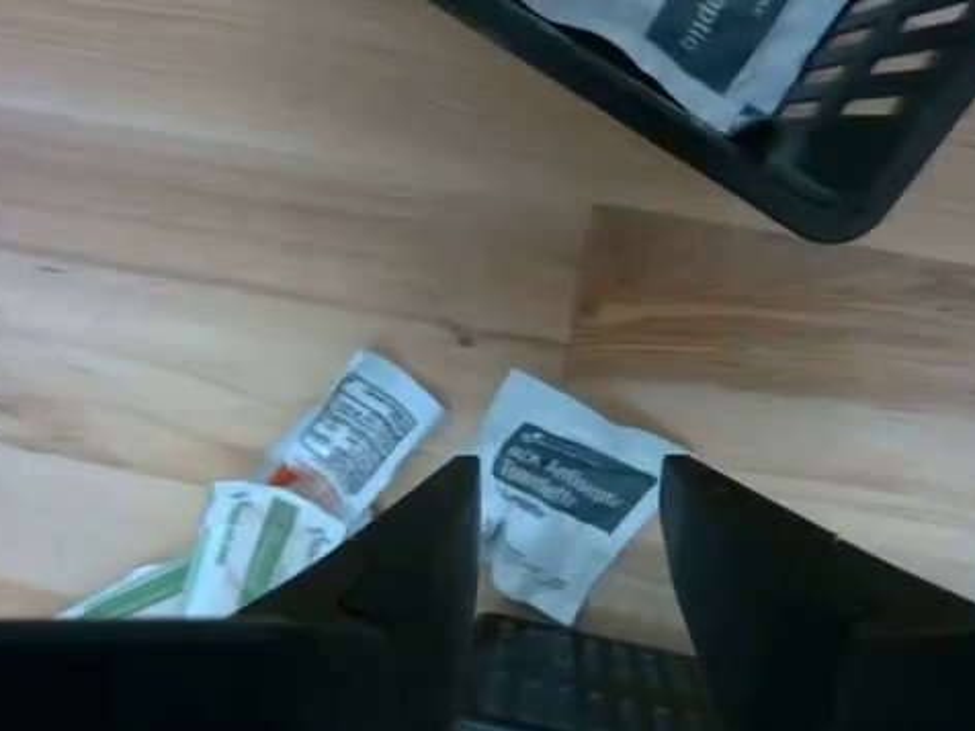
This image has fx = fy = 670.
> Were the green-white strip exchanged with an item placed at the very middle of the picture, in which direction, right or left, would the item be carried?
Left.
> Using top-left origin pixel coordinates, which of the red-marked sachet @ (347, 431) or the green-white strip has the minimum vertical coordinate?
The red-marked sachet.
